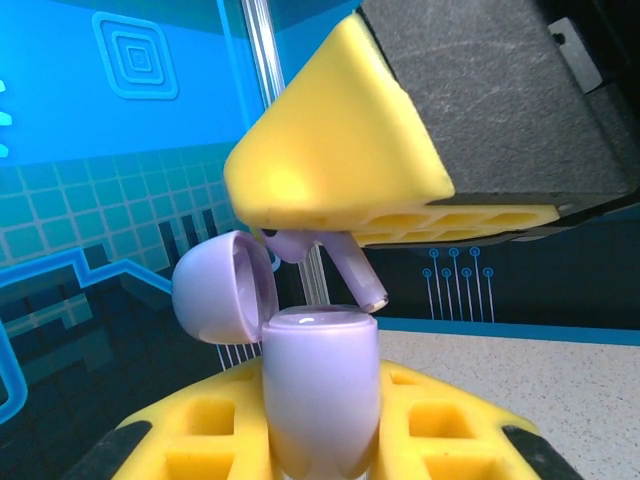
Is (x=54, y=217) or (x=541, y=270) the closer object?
(x=54, y=217)

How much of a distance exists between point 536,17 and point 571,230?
0.643m

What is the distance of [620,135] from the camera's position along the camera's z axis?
0.218 ft

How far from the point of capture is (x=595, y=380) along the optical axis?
0.490 metres

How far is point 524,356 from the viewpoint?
1.871 feet

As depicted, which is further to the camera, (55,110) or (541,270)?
(541,270)

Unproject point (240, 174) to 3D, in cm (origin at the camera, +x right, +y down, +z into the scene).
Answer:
(-1.6, -1.3, 7.6)

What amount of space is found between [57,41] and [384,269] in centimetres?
63.2

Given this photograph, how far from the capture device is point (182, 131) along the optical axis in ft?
2.045

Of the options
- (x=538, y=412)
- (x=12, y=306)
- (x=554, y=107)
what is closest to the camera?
(x=554, y=107)

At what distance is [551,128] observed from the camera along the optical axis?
61 mm

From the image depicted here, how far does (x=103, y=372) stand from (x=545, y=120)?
56.6 centimetres

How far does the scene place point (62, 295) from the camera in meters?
0.461

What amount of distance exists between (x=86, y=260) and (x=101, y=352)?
0.119 m

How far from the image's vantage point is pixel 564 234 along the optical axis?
607mm

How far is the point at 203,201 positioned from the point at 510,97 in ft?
2.073

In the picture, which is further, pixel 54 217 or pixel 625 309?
pixel 625 309

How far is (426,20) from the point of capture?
0.203ft

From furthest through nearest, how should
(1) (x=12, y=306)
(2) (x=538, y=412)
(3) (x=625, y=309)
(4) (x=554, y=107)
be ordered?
(3) (x=625, y=309), (2) (x=538, y=412), (1) (x=12, y=306), (4) (x=554, y=107)

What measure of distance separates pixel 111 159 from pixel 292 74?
0.400m

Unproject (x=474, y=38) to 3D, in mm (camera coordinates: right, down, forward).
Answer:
(25, -33, 63)

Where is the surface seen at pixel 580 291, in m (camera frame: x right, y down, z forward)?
(0.417, 0.083, 0.617)

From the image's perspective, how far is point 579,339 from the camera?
1.937 feet
